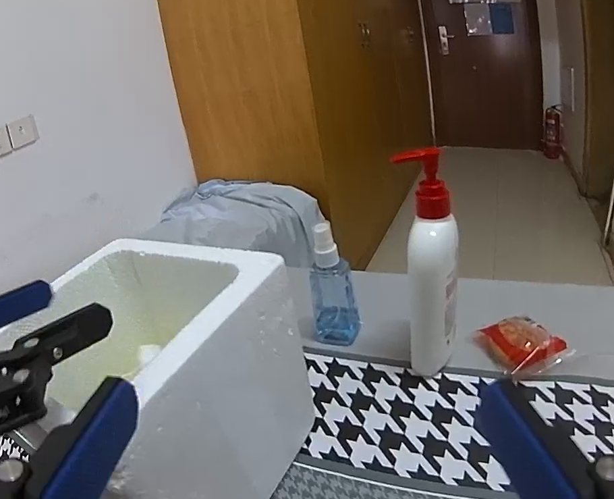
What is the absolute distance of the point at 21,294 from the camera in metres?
0.211

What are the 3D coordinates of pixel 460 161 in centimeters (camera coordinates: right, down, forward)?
(127.9, -74.4, 323.9)

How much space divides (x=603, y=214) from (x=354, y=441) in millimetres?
2487

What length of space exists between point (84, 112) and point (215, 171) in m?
0.631

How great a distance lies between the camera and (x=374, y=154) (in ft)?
6.616

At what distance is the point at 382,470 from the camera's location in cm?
27.8

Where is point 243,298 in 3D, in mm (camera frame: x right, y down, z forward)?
(-35, 27, 227)

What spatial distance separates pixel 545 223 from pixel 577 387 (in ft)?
7.022

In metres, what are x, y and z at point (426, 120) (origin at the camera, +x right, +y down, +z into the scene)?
(1.019, -1.110, 3.334)

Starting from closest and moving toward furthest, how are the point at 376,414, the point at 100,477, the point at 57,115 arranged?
1. the point at 100,477
2. the point at 376,414
3. the point at 57,115

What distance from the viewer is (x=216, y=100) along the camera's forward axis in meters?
1.500

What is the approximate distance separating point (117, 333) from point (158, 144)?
4.368 feet

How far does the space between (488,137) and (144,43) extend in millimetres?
3078

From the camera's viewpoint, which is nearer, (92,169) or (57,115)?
(57,115)

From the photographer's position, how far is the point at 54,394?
26.7cm

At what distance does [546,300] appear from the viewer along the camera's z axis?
0.411 meters

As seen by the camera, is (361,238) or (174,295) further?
(361,238)

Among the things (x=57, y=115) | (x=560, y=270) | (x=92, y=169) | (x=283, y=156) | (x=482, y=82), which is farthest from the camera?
(x=482, y=82)

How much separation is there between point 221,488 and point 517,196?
8.965 ft

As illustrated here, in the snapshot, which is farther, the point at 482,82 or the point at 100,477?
the point at 482,82

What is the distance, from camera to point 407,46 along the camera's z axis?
2685 millimetres

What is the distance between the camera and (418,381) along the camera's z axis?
0.354 m

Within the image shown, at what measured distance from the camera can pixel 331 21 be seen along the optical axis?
1447mm
